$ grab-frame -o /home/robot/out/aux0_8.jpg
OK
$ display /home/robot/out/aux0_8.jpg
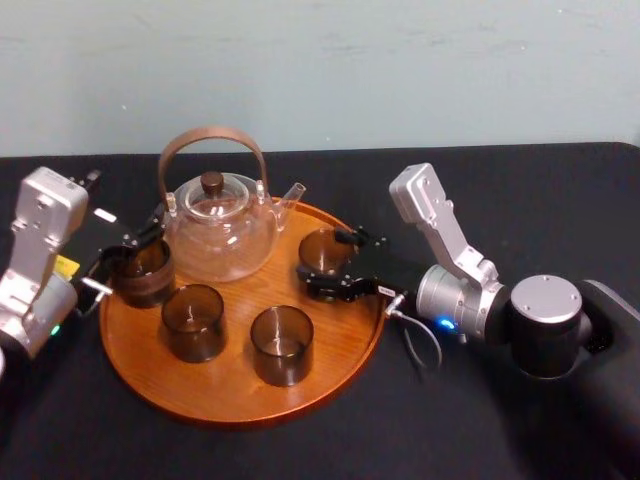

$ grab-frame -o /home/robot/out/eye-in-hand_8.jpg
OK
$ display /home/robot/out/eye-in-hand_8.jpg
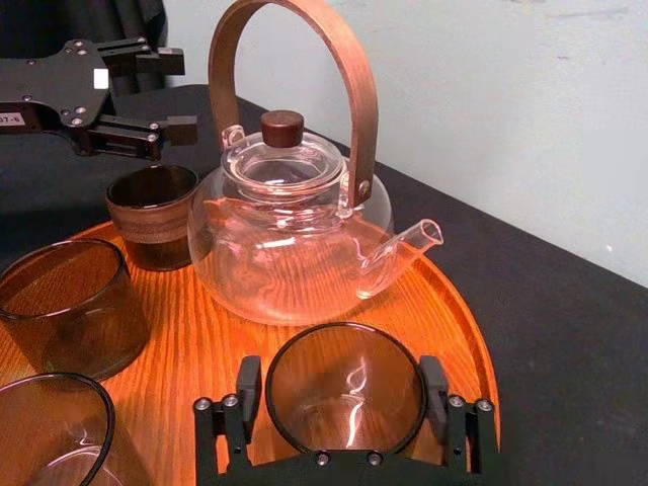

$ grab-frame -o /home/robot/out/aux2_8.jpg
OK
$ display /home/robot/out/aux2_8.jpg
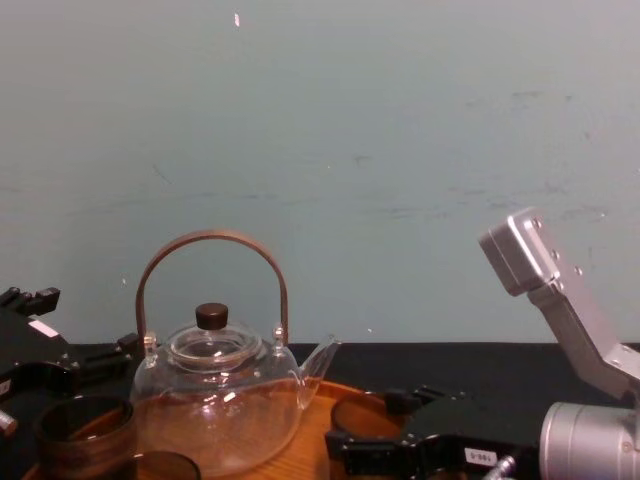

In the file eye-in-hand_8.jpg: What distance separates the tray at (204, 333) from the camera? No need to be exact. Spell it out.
twenty-seven centimetres

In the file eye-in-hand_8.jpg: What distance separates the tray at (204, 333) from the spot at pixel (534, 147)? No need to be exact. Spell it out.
thirty-two centimetres

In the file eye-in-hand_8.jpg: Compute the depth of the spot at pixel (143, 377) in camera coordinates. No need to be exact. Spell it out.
twenty-four centimetres

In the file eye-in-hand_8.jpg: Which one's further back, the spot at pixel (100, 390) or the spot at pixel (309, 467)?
the spot at pixel (100, 390)

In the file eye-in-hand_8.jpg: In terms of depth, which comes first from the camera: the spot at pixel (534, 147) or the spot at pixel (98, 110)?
the spot at pixel (98, 110)

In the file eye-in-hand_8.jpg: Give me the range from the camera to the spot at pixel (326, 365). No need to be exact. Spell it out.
twenty centimetres

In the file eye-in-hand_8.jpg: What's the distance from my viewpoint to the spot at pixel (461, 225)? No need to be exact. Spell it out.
thirty-nine centimetres

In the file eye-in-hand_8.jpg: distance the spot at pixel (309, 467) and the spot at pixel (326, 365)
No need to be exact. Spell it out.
seven centimetres

